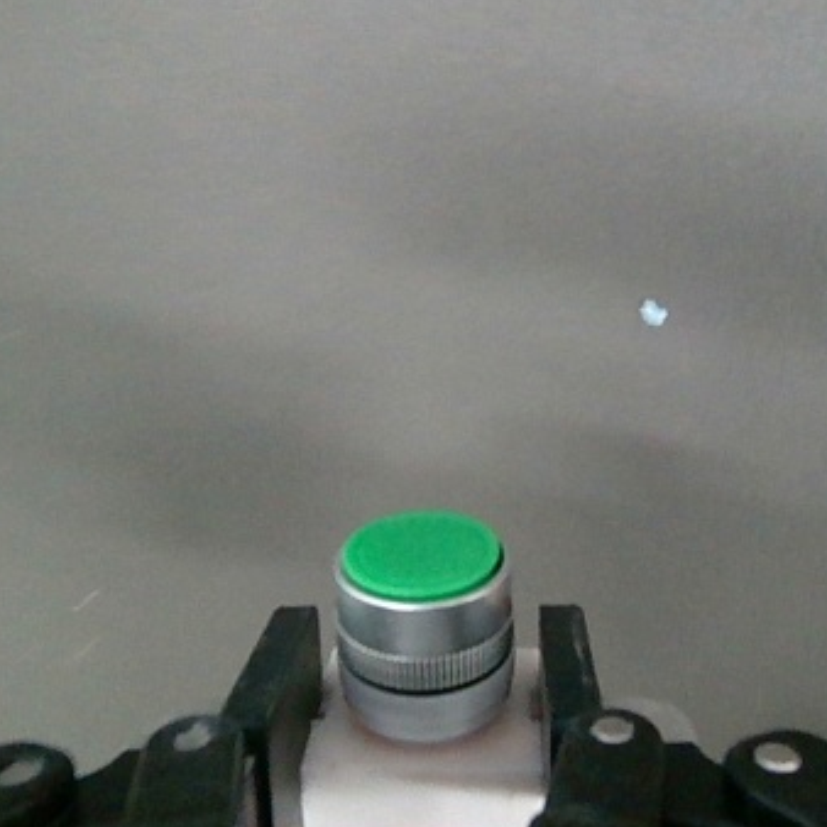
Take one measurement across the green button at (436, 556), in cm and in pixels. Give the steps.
Actual span ≈ 2.4 cm
Edge pixels: (341, 556), (500, 556)
Span in pixels = 500 - 341 = 159 px
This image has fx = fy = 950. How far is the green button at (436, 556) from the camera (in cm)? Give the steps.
Depth = focal length * actual span / span in pixels = 950 * 2.4 / 159 = 14.3 cm
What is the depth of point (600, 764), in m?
0.110
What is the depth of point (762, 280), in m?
0.225
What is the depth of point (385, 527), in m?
0.152
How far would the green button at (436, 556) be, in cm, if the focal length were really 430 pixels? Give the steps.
Depth = focal length * actual span / span in pixels = 430 * 2.4 / 159 = 6.5 cm
